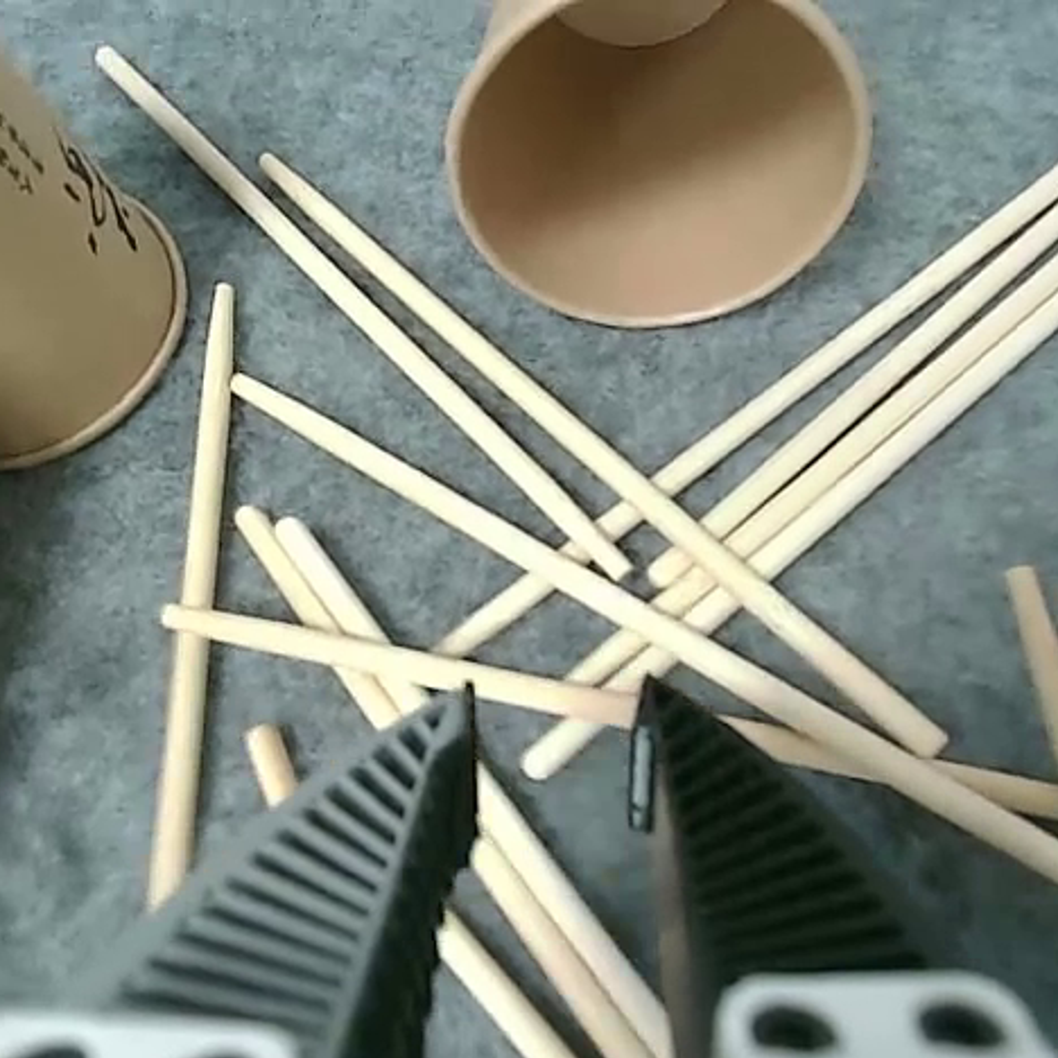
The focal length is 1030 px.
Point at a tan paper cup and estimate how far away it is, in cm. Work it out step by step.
Position in the image: (19, 276)
Endpoints: (22, 80), (22, 464)
Size in pixels = 464 - 80 = 384 px
Physical size ≈ 6.4 cm
Distance = focal length × physical size / size in pixels = 1030 × 6.4 / 384 = 17.2 cm
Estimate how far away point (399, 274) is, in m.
0.190
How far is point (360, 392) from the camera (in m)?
0.186
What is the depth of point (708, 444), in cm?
17.8
